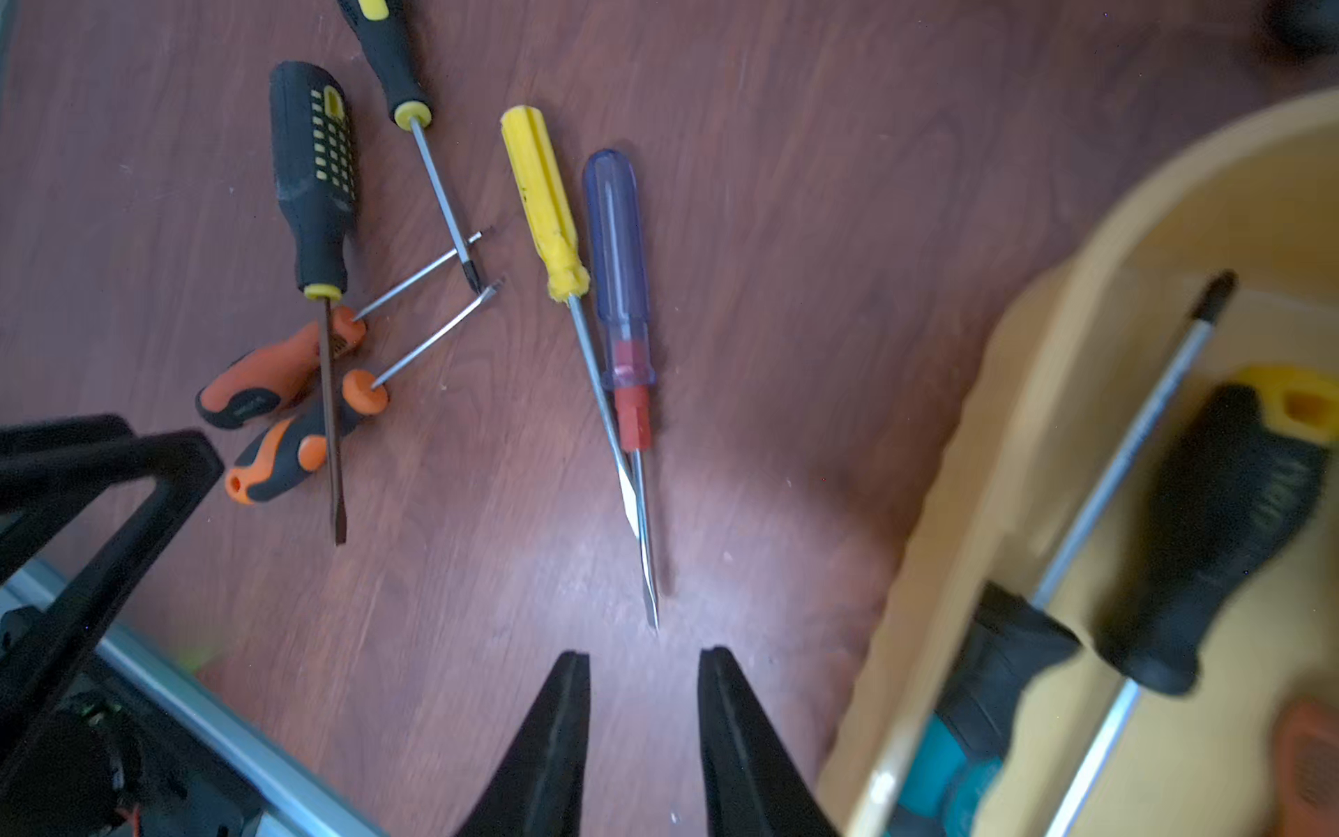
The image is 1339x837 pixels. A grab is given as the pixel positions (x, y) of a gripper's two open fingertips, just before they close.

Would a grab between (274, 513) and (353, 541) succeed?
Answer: No

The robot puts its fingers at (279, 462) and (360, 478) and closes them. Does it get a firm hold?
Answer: No

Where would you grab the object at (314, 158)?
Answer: [[294, 298], [377, 310]]

